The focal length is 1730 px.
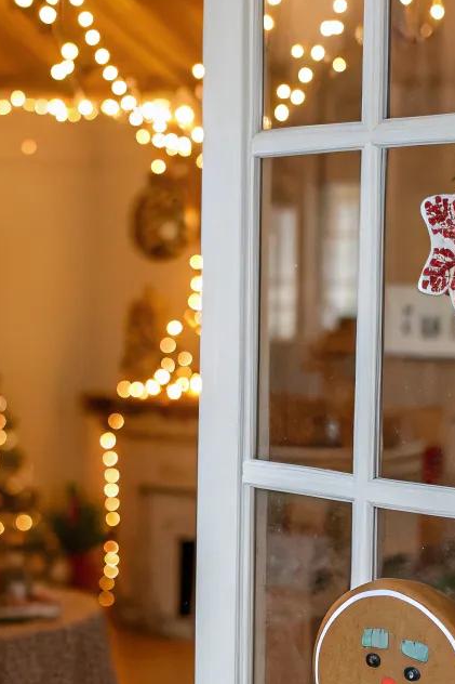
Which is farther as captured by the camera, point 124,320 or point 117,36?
point 124,320

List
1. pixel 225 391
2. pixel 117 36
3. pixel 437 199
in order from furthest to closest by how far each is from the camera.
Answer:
pixel 117 36 > pixel 225 391 > pixel 437 199

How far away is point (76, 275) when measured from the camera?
907cm

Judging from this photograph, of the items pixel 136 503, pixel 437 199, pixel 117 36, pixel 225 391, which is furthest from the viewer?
pixel 136 503

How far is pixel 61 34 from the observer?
6.62 m

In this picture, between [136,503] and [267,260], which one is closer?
[267,260]

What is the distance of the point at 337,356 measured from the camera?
97.6 inches

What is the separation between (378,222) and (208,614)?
2.20ft

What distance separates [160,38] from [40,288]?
8.77 ft

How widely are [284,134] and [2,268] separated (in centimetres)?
645

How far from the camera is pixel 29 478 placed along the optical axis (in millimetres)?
8758

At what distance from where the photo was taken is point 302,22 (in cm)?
253

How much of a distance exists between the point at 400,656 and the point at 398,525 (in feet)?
0.66

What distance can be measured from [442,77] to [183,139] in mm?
4797

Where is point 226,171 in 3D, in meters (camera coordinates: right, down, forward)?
(0.00, -0.25, 2.59)

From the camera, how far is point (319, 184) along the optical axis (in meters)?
2.59

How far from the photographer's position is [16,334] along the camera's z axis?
8.86 metres

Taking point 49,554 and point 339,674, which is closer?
point 339,674

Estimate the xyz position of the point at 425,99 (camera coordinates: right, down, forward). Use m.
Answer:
(0.26, -0.32, 2.35)

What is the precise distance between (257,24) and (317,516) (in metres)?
0.72

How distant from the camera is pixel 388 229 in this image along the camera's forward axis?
235 centimetres

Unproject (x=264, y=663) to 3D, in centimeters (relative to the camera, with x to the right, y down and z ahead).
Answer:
(6, 48, 256)

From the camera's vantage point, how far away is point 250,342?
8.42 feet
